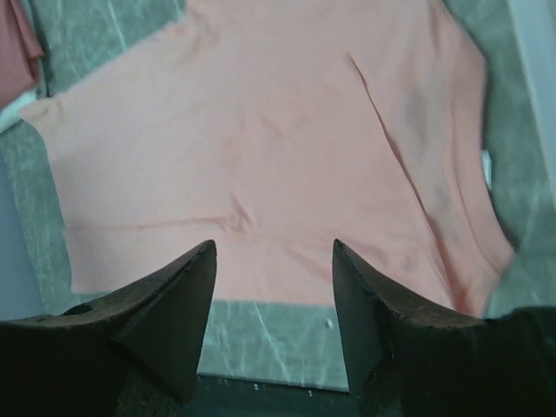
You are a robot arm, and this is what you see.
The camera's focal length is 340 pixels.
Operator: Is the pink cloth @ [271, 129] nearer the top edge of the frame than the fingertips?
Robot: yes
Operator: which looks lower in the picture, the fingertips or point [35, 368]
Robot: point [35, 368]
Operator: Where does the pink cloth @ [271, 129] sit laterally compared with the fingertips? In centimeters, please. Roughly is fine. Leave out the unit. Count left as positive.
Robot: +1
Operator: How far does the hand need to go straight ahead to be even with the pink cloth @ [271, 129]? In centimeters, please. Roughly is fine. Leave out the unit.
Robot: 20
